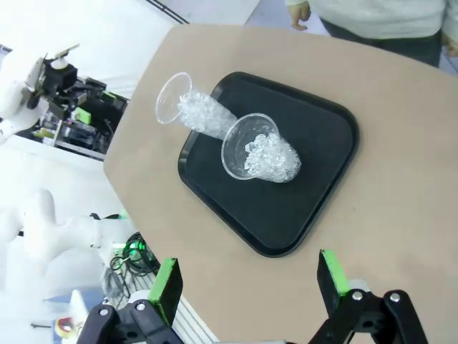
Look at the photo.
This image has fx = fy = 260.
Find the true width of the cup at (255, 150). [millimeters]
84 mm, roughly.

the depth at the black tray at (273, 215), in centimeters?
That's 41.0 cm.

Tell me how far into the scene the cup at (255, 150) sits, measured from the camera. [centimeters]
Depth: 36.6 cm.

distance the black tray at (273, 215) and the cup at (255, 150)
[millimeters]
Straight line: 114 mm.

